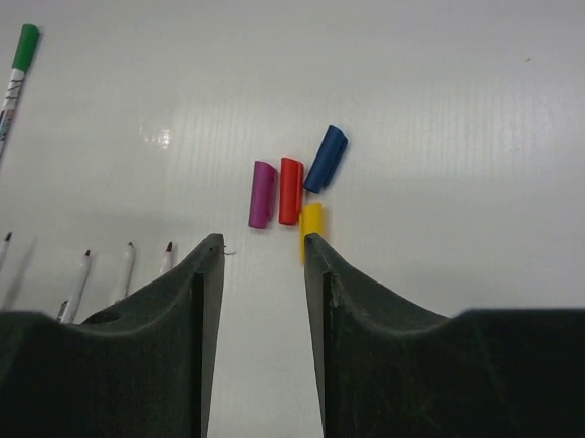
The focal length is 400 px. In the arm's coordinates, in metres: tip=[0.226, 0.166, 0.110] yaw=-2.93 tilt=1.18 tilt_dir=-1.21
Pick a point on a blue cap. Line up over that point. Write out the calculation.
Blue cap: pixel (335, 142)
Going straight down, the gripper lands at: (319, 265)
Gap right in the image ≈ 0.015 m
Gap up in the image ≈ 0.071 m
Image right, in the arm's axes = (cos(yaw), sin(yaw)) = (cos(-2.93), sin(-2.93)) = (-0.978, -0.210)
Image up, in the arm's axes = (-sin(yaw), cos(yaw)) = (0.210, -0.978)
Move = gap right × image right + gap up × image up = 0.015 × (-0.978, -0.210) + 0.071 × (0.210, -0.978) = (0.000, -0.073) m
Target = tip + move = (0.226, 0.166) + (0.000, -0.073) = (0.226, 0.093) m
Distance to move = √(0.000² + (-0.073)²) = 0.073 m
Lined up already (within 0.02 m)? 0.073 ≥ 0.02, so no
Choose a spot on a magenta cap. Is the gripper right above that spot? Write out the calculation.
Magenta cap: pixel (265, 179)
Going straight down, the gripper lands at: (319, 265)
Gap right in the image ≈ -0.029 m
Gap up in the image ≈ 0.053 m
Image right, in the arm's axes = (cos(yaw), sin(yaw)) = (cos(-2.93), sin(-2.93)) = (-0.978, -0.210)
Image up, in the arm's axes = (-sin(yaw), cos(yaw)) = (0.210, -0.978)
Move = gap right × image right + gap up × image up = -0.029 × (-0.978, -0.210) + 0.053 × (0.210, -0.978) = (0.039, -0.046) m
Target = tip + move = (0.226, 0.166) + (0.039, -0.046) = (0.265, 0.120) m
Distance to move = √(0.039² + (-0.046)²) = 0.060 m
Lined up (within 0.02 m)? 0.060 ≥ 0.02, so no
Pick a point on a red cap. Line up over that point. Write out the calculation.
Red cap: pixel (292, 169)
Going straight down, the gripper lands at: (319, 265)
Gap right in the image ≈ -0.011 m
Gap up in the image ≈ 0.058 m
Image right, in the arm's axes = (cos(yaw), sin(yaw)) = (cos(-2.93), sin(-2.93)) = (-0.978, -0.210)
Image up, in the arm's axes = (-sin(yaw), cos(yaw)) = (0.210, -0.978)
Move = gap right × image right + gap up × image up = -0.011 × (-0.978, -0.210) + 0.058 × (0.210, -0.978) = (0.023, -0.054) m
Target = tip + move = (0.226, 0.166) + (0.023, -0.054) = (0.249, 0.112) m
Distance to move = √(0.023² + (-0.054)²) = 0.059 m
Lined up already (within 0.02 m)? 0.059 ≥ 0.02, so no
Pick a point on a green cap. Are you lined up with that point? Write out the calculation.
Green cap: pixel (30, 34)
Going straight down, the gripper lands at: (319, 265)
Gap right in the image ≈ -0.242 m
Gap up in the image ≈ 0.206 m
Image right, in the arm's axes = (cos(yaw), sin(yaw)) = (cos(-2.93), sin(-2.93)) = (-0.978, -0.210)
Image up, in the arm's axes = (-sin(yaw), cos(yaw)) = (0.210, -0.978)
Move = gap right × image right + gap up × image up = -0.242 × (-0.978, -0.210) + 0.206 × (0.210, -0.978) = (0.280, -0.151) m
Target = tip + move = (0.226, 0.166) + (0.280, -0.151) = (0.506, 0.015) m
Distance to move = √(0.280² + (-0.151)²) = 0.318 m
Lined up (within 0.02 m)? 0.318 ≥ 0.02, so no
